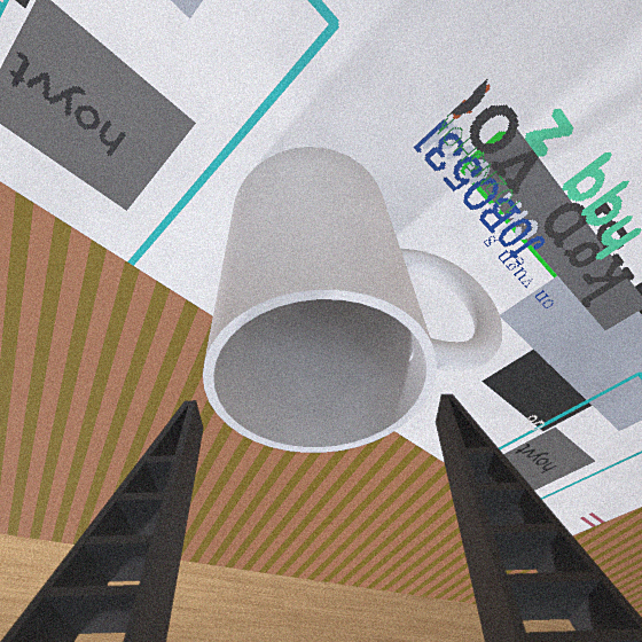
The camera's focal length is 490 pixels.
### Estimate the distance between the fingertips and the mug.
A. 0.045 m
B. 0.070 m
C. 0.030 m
B

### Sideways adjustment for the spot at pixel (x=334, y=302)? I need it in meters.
0.009 m to the right

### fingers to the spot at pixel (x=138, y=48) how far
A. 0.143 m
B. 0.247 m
A

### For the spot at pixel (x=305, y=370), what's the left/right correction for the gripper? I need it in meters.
0.005 m to the left

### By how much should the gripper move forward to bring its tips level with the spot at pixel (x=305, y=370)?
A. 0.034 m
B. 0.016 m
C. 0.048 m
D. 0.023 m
C

